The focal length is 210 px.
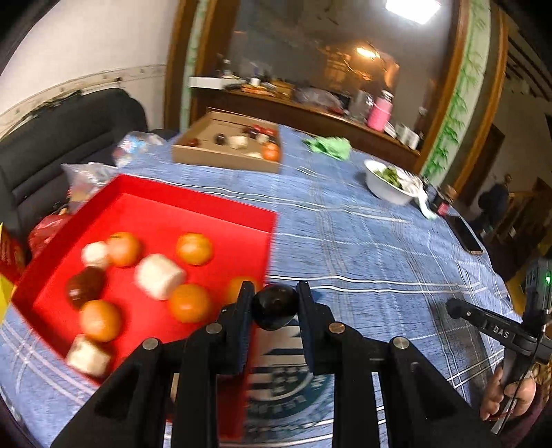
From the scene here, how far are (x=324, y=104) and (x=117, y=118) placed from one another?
1.088 meters

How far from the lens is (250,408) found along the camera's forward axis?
0.395ft

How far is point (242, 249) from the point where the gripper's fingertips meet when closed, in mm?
117

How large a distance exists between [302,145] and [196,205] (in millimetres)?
426

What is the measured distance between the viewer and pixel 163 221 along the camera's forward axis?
0.782 feet

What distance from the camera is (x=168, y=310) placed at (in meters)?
0.162

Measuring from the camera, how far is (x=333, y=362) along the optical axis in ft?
0.211

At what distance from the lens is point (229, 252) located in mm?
233

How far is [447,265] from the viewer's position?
31.1cm

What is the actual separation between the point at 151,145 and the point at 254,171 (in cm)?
67.7

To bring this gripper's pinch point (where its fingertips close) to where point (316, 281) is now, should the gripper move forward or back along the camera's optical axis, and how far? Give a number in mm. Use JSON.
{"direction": "forward", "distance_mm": 100}

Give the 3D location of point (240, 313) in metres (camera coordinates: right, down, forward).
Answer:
(-0.016, 0.037, 0.090)

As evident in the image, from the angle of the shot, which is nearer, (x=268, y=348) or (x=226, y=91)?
(x=268, y=348)

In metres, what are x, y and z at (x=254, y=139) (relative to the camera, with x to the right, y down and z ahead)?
(-0.056, -0.243, 0.514)

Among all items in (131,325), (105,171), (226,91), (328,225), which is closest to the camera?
(131,325)

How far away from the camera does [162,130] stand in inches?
39.87

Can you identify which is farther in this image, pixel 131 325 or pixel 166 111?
pixel 166 111

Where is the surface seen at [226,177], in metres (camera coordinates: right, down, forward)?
(-0.083, -0.093, 0.348)

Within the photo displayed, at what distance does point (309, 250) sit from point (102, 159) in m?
1.035

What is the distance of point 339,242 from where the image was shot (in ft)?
0.955

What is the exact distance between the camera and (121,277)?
0.168m

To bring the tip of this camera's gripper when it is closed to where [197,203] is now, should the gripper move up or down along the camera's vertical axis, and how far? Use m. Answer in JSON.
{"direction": "up", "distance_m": 0.071}

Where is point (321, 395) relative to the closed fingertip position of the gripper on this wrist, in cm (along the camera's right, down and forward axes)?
(3.9, 10.2, 0.6)

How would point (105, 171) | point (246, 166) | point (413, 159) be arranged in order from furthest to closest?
point (413, 159) > point (105, 171) > point (246, 166)

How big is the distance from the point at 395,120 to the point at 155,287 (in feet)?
3.797

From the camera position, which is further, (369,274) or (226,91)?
(226,91)

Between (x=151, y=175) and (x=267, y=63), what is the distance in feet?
3.388
